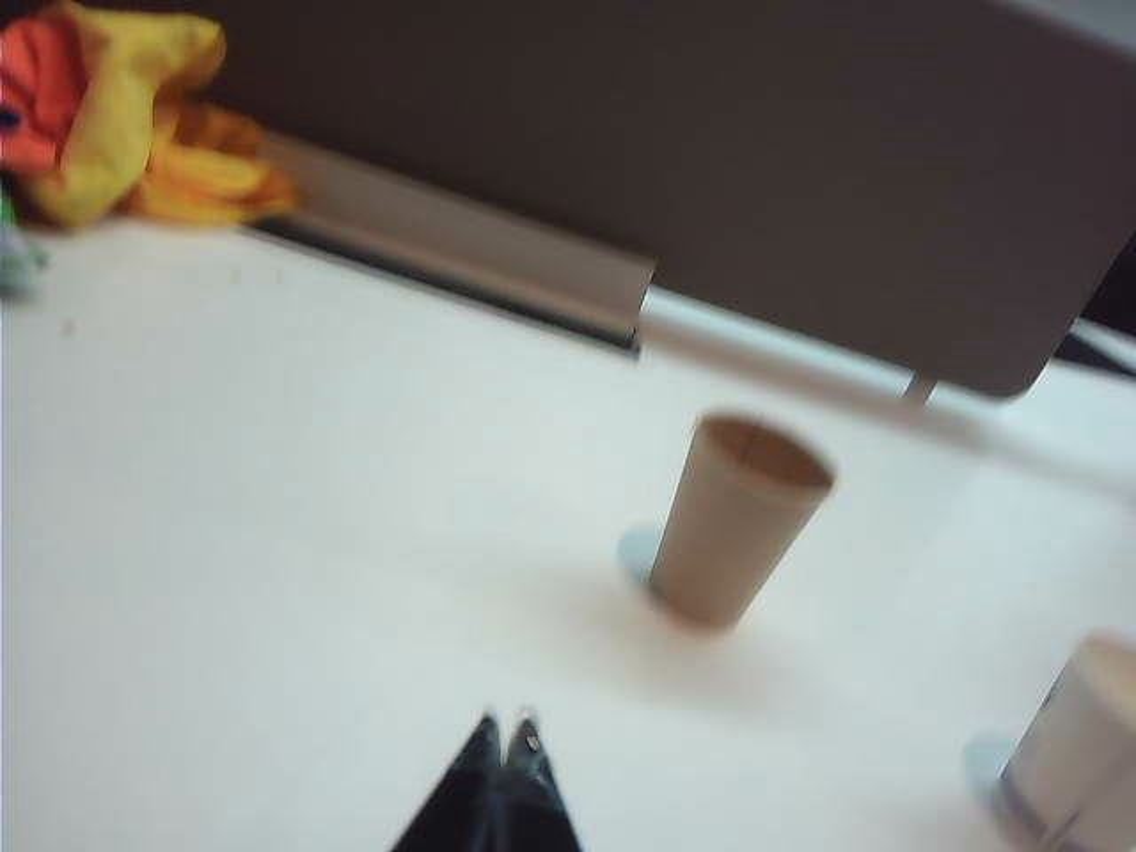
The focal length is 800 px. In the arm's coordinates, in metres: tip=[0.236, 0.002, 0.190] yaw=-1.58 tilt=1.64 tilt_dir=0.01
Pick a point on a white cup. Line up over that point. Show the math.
White cup: pixel (1083, 748)
Spot straight below the gripper: below the image
Error right in the image ≈ 0.262 m
Error up in the image ≈ 0.186 m
Image right, in the arm's axes = (cos(yaw), sin(yaw)) = (cos(-1.58), sin(-1.58)) = (-0.009, -1.000)
Image up, in the arm's axes = (-sin(yaw), cos(yaw)) = (1.000, -0.009)
Move = error right × image right + error up × image up = 0.262 × (-0.009, -1.000) + 0.186 × (1.000, -0.009) = (0.184, -0.264) m
Target = tip + move = (0.236, 0.002) + (0.184, -0.264) = (0.420, -0.262) m
Length of the move = √(0.184² + (-0.264)²) = 0.322 m
Lined up before moving (within 0.02 m)? 0.322 ≥ 0.02, so no
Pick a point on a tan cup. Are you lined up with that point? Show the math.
Tan cup: pixel (735, 517)
Spot straight below the gripper: below the image
Error right in the image ≈ 0.107 m
Error up in the image ≈ 0.253 m
Image right, in the arm's axes = (cos(yaw), sin(yaw)) = (cos(-1.58), sin(-1.58)) = (-0.009, -1.000)
Image up, in the arm's axes = (-sin(yaw), cos(yaw)) = (1.000, -0.009)
Move = error right × image right + error up × image up = 0.107 × (-0.009, -1.000) + 0.253 × (1.000, -0.009) = (0.252, -0.109) m
Target = tip + move = (0.236, 0.002) + (0.252, -0.109) = (0.488, -0.107) m
Length of the move = √(0.252² + (-0.109)²) = 0.275 m
Lined up (within 0.02 m)? 0.275 ≥ 0.02, so no
